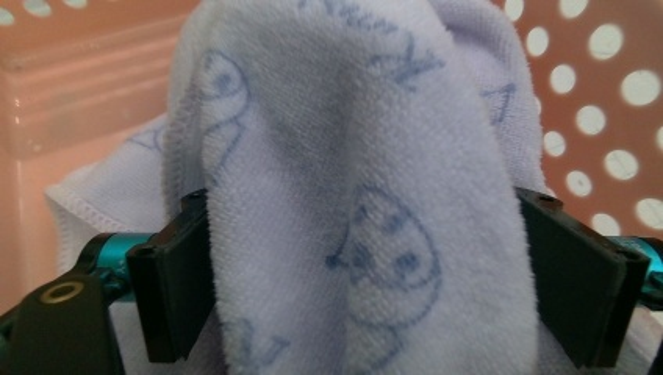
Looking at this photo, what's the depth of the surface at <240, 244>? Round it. 6 centimeters
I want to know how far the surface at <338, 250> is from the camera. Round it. 7 centimeters
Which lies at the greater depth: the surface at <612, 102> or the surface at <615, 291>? the surface at <612, 102>
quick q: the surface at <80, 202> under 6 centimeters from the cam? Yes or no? no
